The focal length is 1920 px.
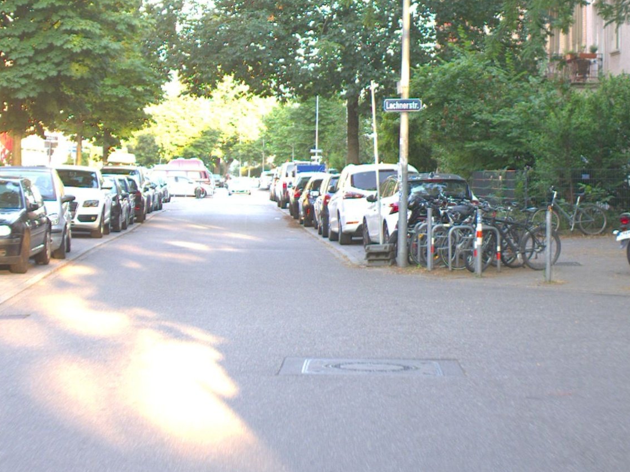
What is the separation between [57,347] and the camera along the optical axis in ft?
50.9

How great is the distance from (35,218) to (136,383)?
50.8 feet

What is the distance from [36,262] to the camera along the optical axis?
28.3 meters

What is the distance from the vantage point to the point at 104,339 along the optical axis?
16160 millimetres

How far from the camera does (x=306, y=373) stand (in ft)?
43.9

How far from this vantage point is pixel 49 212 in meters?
29.1

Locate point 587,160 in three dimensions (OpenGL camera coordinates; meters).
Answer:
(6.07, 1.68, -42.84)

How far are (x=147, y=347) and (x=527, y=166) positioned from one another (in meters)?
32.7

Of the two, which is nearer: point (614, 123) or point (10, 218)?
point (10, 218)

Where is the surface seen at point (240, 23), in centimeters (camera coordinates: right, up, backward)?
(-216, 612, -5550)

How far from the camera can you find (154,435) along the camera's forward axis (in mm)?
10377

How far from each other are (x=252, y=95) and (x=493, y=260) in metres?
27.7

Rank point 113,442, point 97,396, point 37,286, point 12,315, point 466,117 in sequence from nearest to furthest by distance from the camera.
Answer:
point 113,442
point 97,396
point 12,315
point 37,286
point 466,117

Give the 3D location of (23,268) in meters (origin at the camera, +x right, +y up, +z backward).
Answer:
(-4.32, -0.47, -28.31)

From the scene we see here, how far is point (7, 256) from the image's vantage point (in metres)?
27.8

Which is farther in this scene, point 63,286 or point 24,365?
point 63,286

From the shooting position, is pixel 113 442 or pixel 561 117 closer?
pixel 113 442

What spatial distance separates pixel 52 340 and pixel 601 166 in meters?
28.2

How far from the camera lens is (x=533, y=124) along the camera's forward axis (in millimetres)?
47523

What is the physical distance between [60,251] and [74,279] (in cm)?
482

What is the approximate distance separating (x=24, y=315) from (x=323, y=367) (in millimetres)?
6906

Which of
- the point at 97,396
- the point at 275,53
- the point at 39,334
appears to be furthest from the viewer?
the point at 275,53

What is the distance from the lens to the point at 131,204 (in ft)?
156
